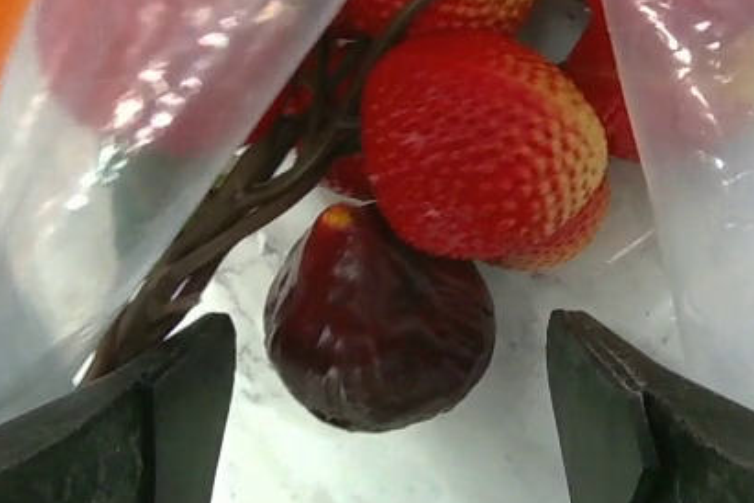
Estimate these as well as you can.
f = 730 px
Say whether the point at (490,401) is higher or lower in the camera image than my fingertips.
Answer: lower
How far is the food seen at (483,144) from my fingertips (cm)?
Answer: 4.4 centimeters
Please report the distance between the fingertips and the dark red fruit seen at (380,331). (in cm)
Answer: 0.8 centimeters
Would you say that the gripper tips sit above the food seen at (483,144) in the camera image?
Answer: no
